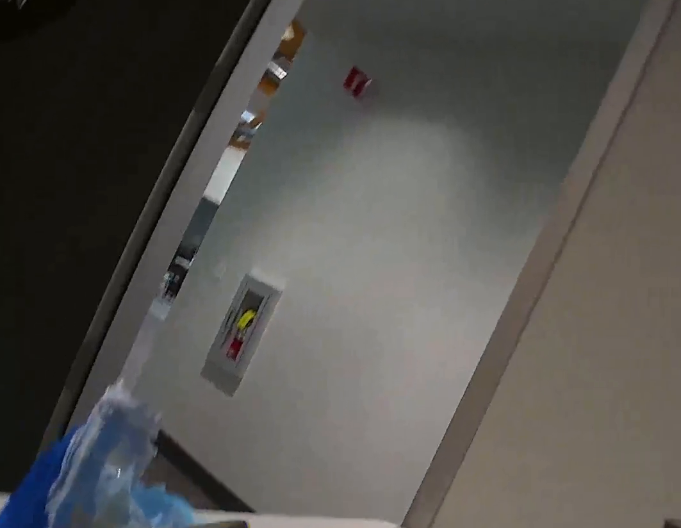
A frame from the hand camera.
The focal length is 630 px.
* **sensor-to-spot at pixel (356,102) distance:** 356 centimetres
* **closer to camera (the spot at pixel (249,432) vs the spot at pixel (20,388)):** the spot at pixel (20,388)
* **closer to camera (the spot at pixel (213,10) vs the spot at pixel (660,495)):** the spot at pixel (660,495)
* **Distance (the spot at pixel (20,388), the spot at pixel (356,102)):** 267 centimetres
